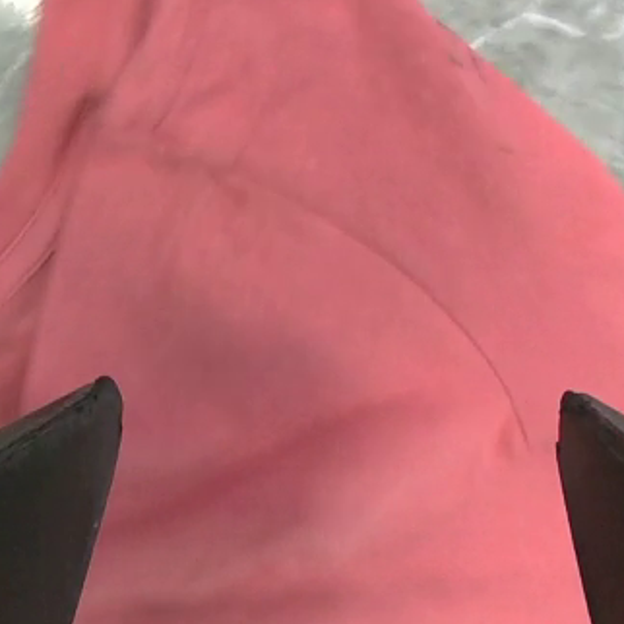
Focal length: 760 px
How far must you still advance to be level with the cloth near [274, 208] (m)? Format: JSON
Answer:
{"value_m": 0.117}
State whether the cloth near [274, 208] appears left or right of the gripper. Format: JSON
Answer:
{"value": "left"}
